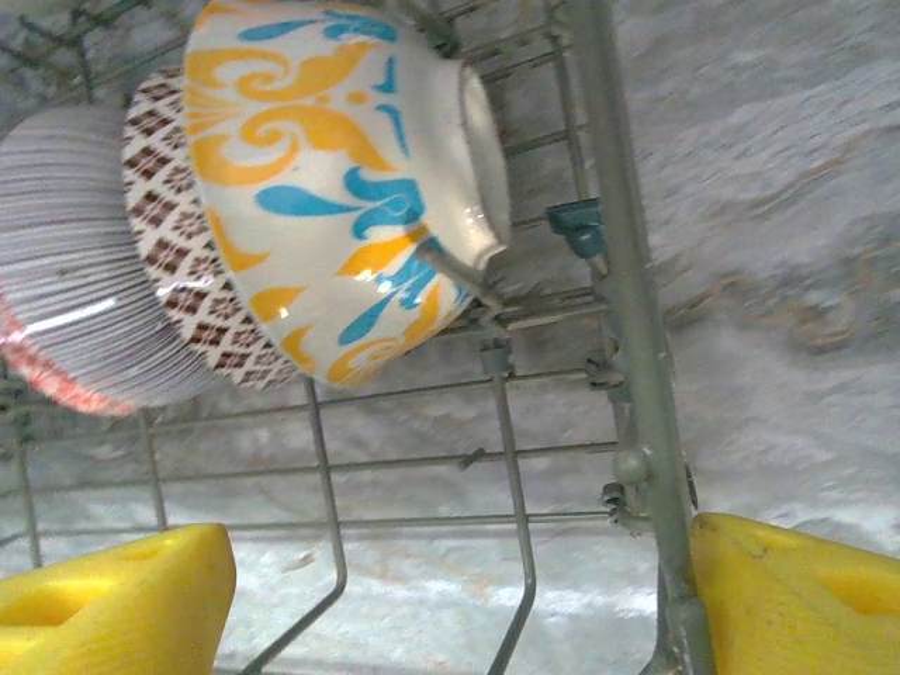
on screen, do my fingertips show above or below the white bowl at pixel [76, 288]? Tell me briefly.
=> The fingertips appear below the white bowl at pixel [76, 288] in the image.
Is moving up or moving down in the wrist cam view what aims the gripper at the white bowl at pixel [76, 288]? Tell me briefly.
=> Should be up.
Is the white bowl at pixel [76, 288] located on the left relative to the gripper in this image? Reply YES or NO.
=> YES
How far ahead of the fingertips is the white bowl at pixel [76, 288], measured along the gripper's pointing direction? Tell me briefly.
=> The white bowl at pixel [76, 288]: 7.8 centimetres.
